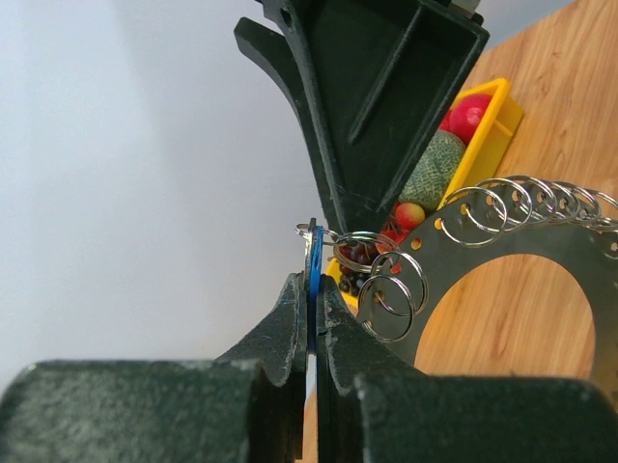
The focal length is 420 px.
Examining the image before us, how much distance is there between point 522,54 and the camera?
2.187 ft

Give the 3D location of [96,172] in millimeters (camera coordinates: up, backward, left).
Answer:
(91, -644, 326)

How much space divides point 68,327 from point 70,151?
0.263 metres

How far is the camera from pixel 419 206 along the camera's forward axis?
572mm

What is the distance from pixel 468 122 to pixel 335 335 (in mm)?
567

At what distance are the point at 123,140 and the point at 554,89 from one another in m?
0.637

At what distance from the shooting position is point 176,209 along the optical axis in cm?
68.3

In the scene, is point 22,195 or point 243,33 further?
point 22,195

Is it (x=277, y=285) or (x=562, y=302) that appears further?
(x=277, y=285)

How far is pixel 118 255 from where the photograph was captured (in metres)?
0.648

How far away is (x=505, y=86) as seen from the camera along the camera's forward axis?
0.558m

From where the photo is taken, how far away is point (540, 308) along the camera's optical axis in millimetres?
415

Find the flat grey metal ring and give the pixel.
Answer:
(527, 241)

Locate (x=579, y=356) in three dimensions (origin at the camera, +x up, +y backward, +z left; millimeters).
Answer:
(-110, -357, -237)

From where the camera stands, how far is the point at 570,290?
395mm

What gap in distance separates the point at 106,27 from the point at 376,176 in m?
0.685

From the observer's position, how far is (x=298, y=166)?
0.764 metres

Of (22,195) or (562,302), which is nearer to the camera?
(562,302)
